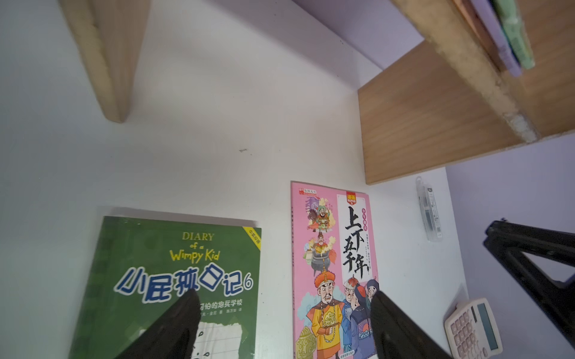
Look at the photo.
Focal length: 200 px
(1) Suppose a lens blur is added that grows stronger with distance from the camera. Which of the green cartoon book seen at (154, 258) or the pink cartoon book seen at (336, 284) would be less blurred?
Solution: the green cartoon book
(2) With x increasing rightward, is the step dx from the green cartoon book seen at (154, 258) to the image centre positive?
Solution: yes
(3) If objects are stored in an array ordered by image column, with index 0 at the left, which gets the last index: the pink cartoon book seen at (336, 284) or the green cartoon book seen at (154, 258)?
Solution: the pink cartoon book
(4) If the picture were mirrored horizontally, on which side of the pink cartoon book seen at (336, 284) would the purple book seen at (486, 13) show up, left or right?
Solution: left
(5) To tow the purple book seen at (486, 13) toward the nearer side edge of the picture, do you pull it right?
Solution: yes
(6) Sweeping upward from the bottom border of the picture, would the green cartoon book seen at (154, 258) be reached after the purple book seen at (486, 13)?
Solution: no
